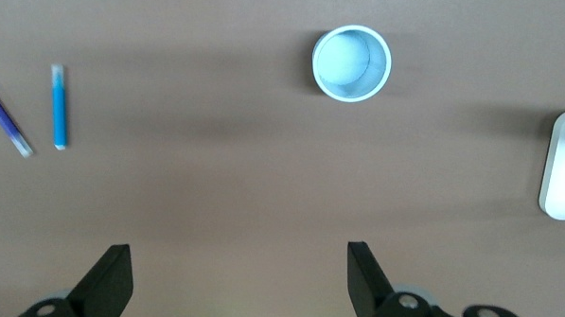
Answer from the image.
In the gripper frame, the blue cup at column 351, row 55's up/down displacement from the approach line is 10 cm up.
The remaining forward travel before the fingers are even with the blue cup at column 351, row 55 is 36 cm.
The side of the gripper that the blue cup at column 351, row 55 is on is the right.
